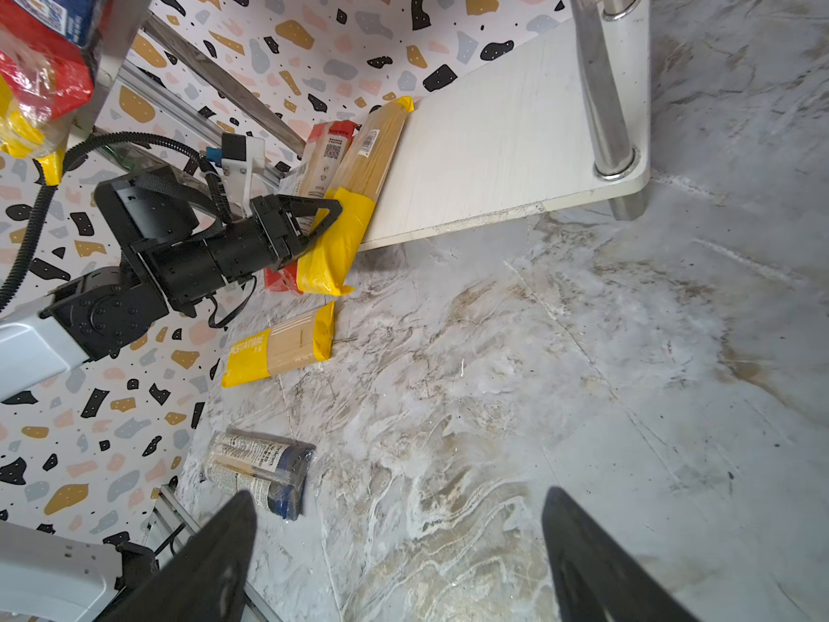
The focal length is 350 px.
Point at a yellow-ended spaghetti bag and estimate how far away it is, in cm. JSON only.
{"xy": [356, 184], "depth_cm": 45.0}
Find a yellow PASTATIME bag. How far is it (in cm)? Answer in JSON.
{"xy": [294, 344], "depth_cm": 55.0}
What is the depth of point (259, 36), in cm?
57.9
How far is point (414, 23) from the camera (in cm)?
50.4
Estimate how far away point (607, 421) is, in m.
0.27
